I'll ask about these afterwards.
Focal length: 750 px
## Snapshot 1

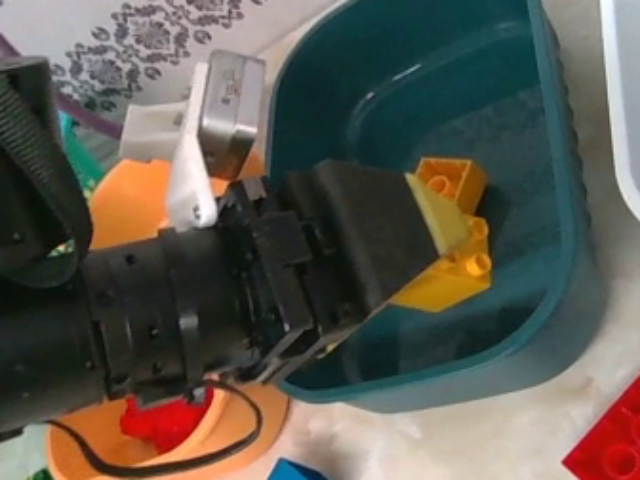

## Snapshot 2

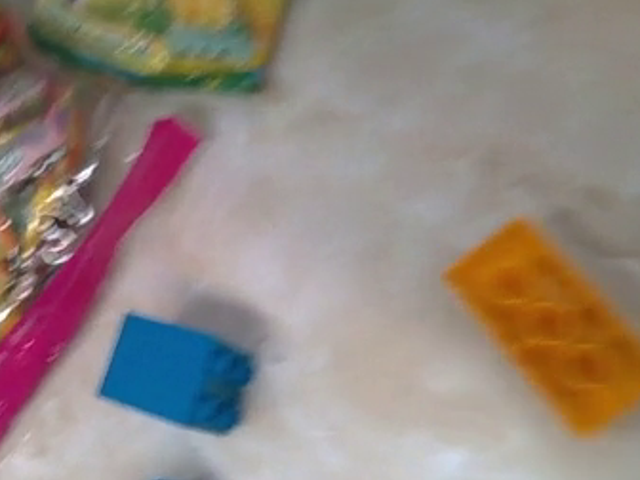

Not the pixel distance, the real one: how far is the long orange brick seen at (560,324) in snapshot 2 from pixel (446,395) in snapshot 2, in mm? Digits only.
45
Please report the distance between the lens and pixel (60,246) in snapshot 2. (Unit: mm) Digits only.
282
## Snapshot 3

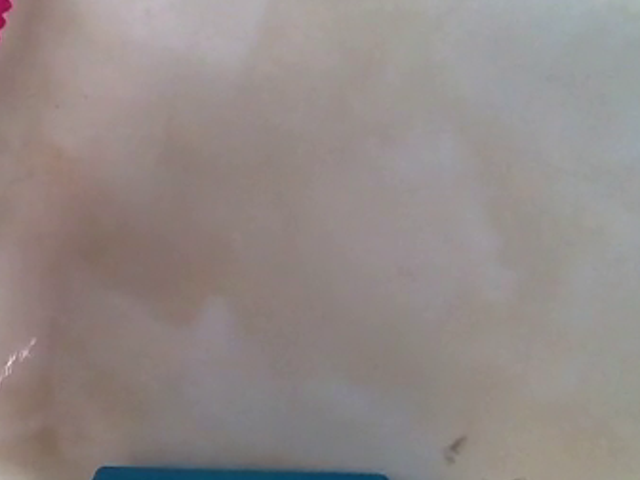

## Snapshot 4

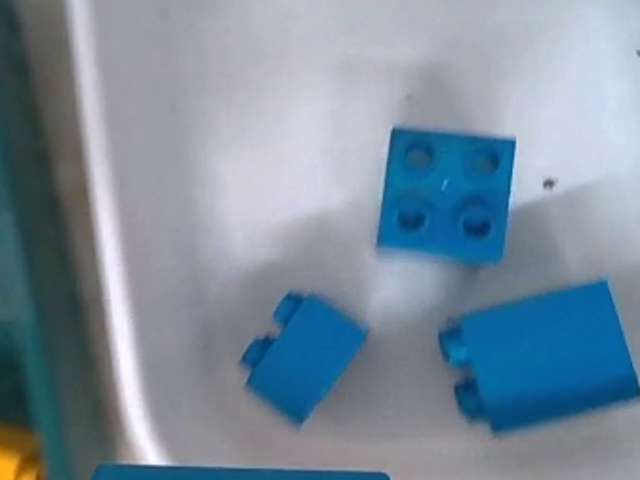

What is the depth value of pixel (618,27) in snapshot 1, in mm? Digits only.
326
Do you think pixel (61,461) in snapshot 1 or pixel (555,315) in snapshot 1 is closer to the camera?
pixel (555,315) in snapshot 1
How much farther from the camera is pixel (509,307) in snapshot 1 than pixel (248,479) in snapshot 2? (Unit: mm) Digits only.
111
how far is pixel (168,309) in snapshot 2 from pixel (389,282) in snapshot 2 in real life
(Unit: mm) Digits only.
88
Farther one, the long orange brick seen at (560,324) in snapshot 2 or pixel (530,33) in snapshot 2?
pixel (530,33) in snapshot 2
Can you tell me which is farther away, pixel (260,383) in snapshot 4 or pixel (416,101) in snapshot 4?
pixel (416,101) in snapshot 4
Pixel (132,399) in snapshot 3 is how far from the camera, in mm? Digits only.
99
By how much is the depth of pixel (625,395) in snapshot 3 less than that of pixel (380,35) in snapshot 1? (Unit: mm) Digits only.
370
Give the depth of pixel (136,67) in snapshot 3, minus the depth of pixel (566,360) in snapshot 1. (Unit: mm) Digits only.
-240
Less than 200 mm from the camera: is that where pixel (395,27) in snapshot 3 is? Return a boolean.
true
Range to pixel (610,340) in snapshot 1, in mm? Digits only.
337
